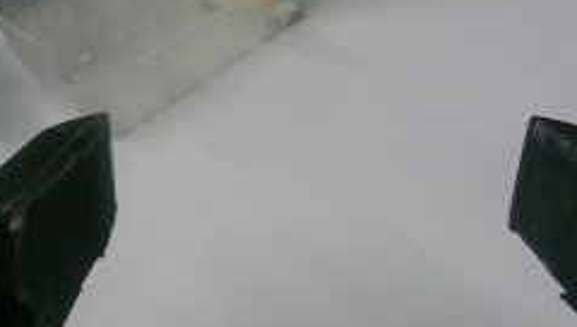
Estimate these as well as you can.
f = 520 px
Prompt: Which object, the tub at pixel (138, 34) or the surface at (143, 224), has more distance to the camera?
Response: The tub at pixel (138, 34).

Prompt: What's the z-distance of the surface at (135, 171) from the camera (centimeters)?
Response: ~34.5 cm.

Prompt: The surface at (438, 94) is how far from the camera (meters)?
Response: ~0.349 m.

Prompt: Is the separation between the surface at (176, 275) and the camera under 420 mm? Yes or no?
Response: Yes.

